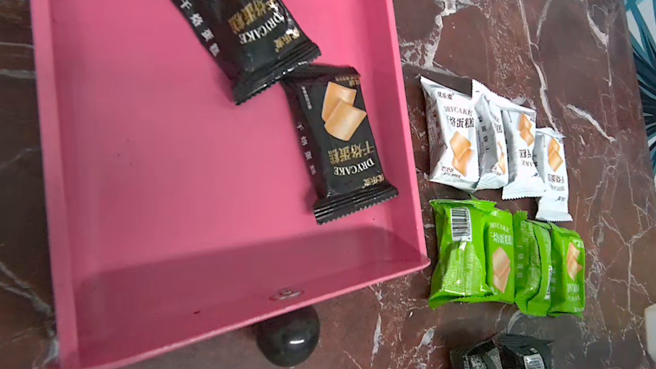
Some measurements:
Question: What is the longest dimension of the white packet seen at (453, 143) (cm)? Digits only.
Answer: 7.3

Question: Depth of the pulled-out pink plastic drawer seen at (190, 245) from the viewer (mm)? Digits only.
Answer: 190

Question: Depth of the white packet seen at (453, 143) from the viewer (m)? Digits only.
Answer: 0.308

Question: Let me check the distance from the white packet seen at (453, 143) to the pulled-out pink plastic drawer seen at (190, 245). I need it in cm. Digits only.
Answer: 19.2

